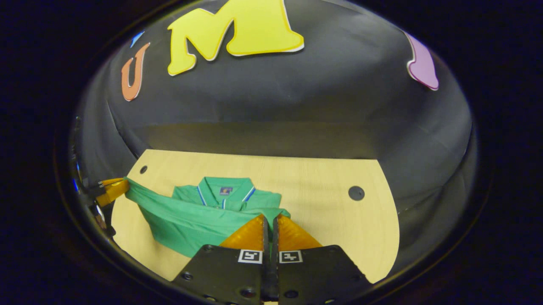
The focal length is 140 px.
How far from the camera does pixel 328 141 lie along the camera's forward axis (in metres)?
0.342

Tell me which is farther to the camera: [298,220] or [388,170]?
[388,170]

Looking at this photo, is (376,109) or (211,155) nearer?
(376,109)

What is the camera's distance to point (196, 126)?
0.350m

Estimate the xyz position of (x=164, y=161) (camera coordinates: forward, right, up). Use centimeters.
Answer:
(47.9, -44.6, 2.1)

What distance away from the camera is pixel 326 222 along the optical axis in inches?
10.43

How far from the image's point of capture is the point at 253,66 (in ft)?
0.665

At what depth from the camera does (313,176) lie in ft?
1.236

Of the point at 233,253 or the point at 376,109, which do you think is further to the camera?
the point at 376,109

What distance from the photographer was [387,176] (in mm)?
358

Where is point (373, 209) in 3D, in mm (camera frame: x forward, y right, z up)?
(264, 264, -125)

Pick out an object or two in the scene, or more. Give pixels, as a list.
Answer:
- shirt (191, 216)

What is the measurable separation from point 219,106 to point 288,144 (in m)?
0.213

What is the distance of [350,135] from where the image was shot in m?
0.307

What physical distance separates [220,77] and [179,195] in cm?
37.1

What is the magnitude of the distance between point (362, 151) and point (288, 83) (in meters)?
0.307

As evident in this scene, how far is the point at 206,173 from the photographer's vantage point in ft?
1.353

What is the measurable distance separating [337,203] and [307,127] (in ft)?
0.721
